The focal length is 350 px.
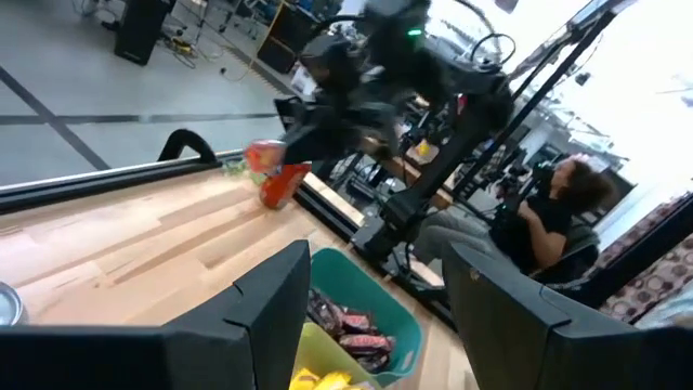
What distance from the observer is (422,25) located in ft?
1.242

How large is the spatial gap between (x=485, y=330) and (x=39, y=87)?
2727 millimetres

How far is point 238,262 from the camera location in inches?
21.50

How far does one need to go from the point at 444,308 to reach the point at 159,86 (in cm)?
302.4

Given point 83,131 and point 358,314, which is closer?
point 358,314

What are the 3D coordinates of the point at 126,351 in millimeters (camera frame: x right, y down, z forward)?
(-22, 15, 35)

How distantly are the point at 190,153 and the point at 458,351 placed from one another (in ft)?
2.249

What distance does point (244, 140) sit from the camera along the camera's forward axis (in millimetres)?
3023

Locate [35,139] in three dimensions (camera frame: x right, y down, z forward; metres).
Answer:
(-1.516, -0.284, 1.677)

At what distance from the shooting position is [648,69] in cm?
394.1

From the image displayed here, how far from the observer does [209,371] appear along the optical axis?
0.043 meters

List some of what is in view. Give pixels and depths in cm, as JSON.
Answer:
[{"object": "table", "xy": [141, 255], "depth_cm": 45.3}]

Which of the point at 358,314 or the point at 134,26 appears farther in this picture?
the point at 134,26

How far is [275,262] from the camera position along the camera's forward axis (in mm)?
86

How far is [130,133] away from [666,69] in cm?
523.8

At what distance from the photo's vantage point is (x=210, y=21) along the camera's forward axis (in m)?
5.161

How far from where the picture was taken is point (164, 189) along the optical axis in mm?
578

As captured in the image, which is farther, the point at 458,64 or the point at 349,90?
the point at 458,64
